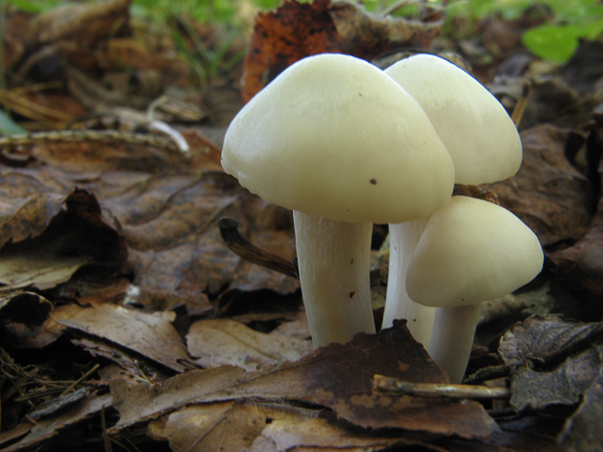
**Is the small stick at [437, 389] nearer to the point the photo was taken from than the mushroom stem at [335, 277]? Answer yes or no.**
yes

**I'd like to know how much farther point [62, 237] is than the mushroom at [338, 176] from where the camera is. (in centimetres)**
roughly 7.9 centimetres

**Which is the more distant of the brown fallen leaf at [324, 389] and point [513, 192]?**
point [513, 192]

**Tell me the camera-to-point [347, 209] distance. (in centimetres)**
roughly 10.4 centimetres

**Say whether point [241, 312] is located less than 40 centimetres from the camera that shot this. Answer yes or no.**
yes

